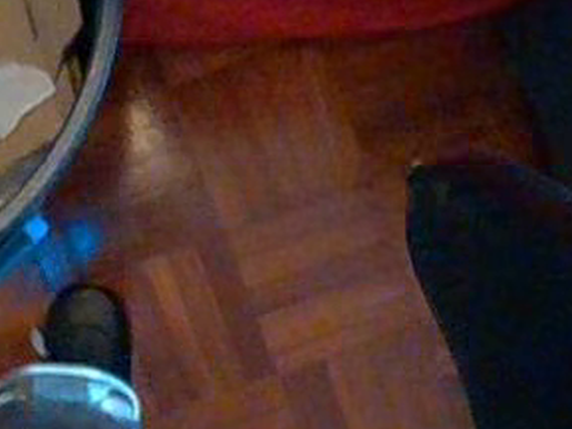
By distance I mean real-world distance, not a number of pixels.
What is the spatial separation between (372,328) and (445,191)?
1.873ft

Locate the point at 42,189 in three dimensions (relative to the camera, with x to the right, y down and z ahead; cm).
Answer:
(-11.3, -1.2, 35.9)

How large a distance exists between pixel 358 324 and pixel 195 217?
6.17 inches

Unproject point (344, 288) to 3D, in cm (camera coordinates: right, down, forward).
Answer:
(4.4, 6.0, 65.5)

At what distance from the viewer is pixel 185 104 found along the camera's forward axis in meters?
0.62

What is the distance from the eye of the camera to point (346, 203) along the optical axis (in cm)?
65.4

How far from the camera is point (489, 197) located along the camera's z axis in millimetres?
89

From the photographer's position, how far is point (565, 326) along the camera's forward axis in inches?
3.00

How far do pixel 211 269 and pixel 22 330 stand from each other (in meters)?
0.16

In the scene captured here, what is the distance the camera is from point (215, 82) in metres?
0.63

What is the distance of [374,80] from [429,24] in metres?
0.06

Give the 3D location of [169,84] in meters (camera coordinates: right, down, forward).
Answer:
(-0.092, -0.101, 0.621)

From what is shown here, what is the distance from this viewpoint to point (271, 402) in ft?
2.11

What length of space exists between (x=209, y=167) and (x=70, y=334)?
0.563 ft

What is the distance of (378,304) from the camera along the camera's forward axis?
0.66 metres

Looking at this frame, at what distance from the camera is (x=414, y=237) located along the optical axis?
0.11 meters

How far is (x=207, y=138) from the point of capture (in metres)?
0.63
